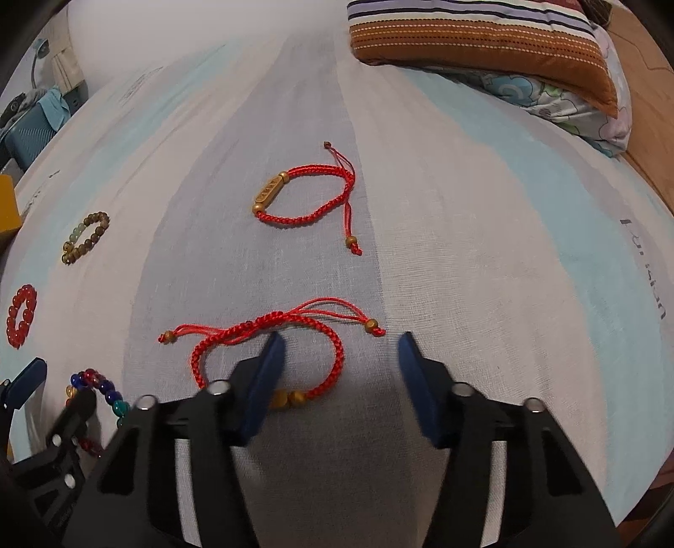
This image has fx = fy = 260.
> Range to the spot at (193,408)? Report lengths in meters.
0.062
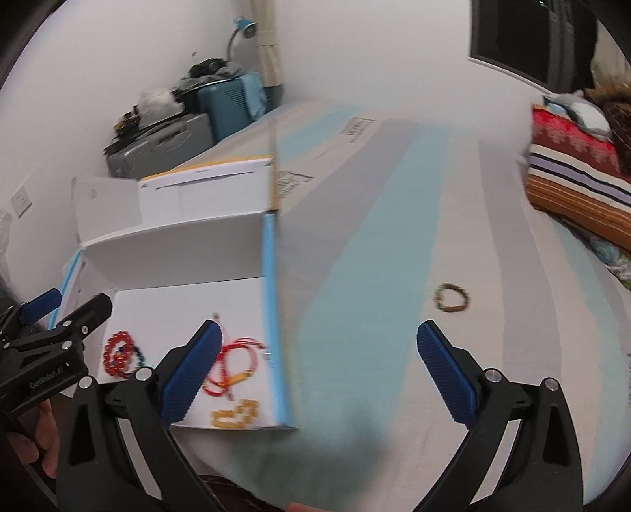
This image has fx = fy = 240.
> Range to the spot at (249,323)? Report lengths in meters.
0.308
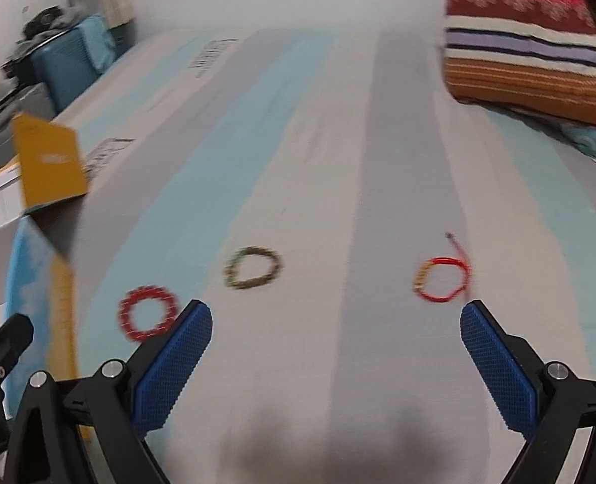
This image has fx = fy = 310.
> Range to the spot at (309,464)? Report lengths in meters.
0.213
